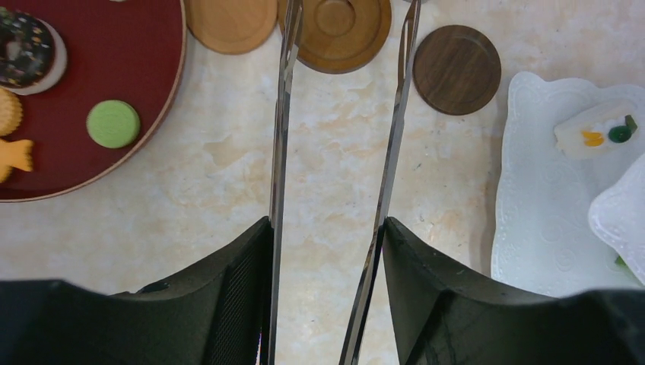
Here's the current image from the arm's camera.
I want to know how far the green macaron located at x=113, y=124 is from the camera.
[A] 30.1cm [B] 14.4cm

[A] 30.1cm

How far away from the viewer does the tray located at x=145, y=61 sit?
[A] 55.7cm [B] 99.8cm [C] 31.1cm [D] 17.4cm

[C] 31.1cm

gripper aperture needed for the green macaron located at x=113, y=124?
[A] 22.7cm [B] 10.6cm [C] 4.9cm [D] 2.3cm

[C] 4.9cm

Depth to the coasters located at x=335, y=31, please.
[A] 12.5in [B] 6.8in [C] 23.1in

[A] 12.5in

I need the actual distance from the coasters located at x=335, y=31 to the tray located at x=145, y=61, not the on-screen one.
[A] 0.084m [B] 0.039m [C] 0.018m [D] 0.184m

[D] 0.184m

